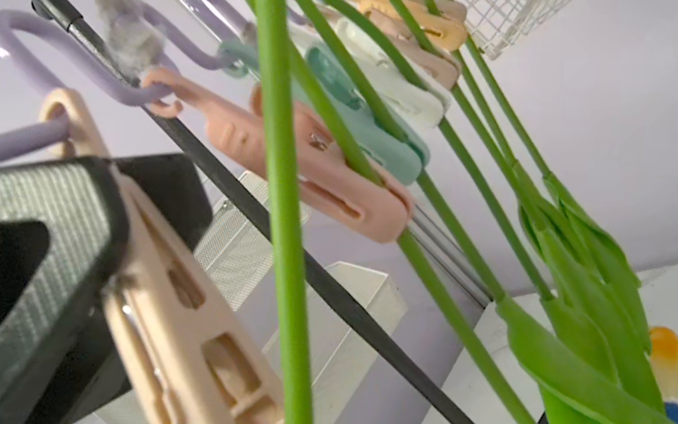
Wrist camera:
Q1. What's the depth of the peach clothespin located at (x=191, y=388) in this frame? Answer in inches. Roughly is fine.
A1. Roughly 4 in.

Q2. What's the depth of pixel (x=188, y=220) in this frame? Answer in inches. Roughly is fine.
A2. Roughly 5 in.

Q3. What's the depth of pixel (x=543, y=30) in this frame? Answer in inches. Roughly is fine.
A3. Roughly 23 in.

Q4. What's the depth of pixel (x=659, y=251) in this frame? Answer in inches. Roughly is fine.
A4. Roughly 27 in.

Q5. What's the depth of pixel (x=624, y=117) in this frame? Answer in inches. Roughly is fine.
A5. Roughly 23 in.

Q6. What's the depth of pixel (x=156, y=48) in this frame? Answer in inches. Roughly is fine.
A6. Roughly 6 in.

